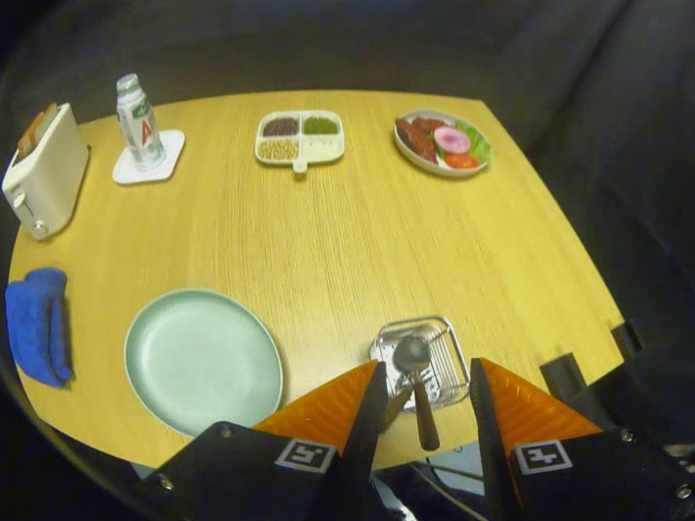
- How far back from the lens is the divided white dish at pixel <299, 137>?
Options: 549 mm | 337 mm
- 549 mm
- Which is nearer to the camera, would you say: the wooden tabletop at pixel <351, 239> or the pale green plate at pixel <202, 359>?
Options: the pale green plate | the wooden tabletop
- the pale green plate
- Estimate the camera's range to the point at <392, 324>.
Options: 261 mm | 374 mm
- 374 mm
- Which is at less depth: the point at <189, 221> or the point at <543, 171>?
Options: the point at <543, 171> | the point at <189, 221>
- the point at <189, 221>
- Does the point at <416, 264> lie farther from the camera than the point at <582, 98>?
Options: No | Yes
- No
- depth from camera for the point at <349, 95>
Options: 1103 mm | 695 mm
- 695 mm
